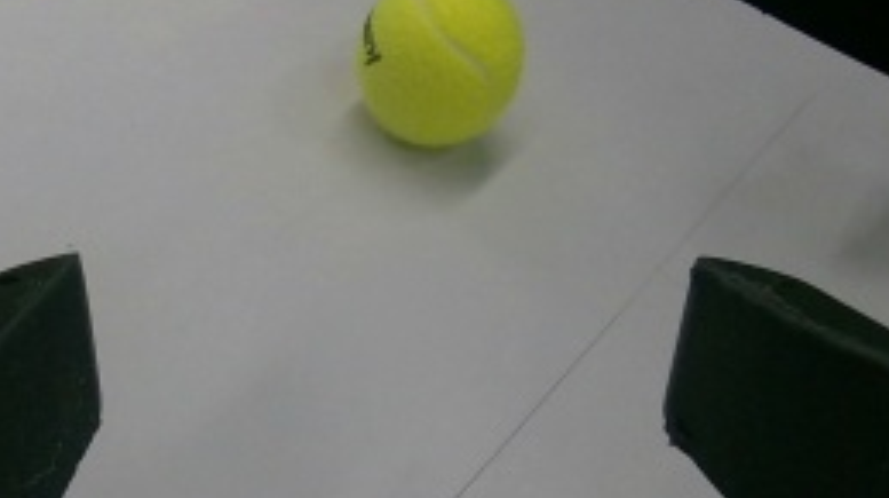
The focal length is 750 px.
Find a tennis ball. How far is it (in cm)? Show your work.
Position in the image: (441, 53)
Endpoints: (358, 58), (523, 58)
Size in the image = 523 - 358 = 165 px
Real size ≈ 6.2 cm
Depth = focal length · real size / size in the image = 750 · 6.2 / 165 = 28.2 cm
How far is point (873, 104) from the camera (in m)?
0.40
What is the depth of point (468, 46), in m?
0.27
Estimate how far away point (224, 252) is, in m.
0.27
